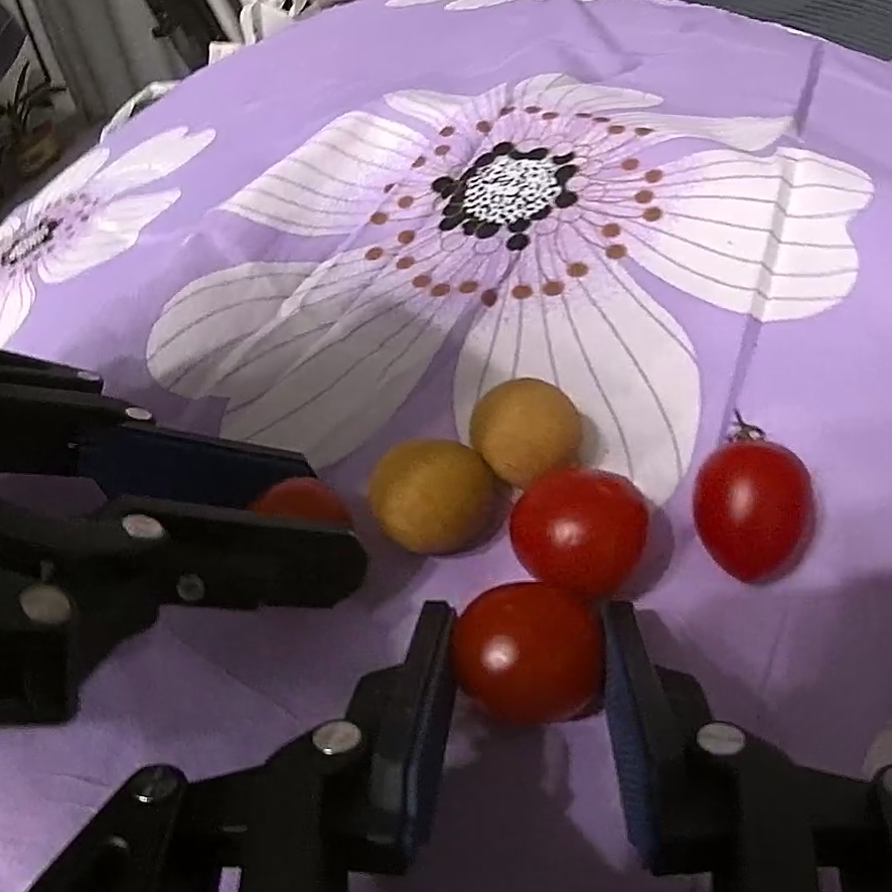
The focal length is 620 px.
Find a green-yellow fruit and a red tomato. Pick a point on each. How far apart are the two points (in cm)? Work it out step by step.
Green-yellow fruit: at (432, 492), depth ≈ 13.0 cm
Red tomato: at (528, 646), depth ≈ 10.4 cm
Difference in the image plane ≈ 3.3 cm
Depth difference = 13.0 − 10.4 = 2.6 cm
Straight-line distance = √(difference in the image plane² + depth difference²) = √(3.3² + 2.6²) = 4.2 cm
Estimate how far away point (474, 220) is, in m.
0.200
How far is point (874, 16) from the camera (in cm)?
36.0
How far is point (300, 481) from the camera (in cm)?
13.4
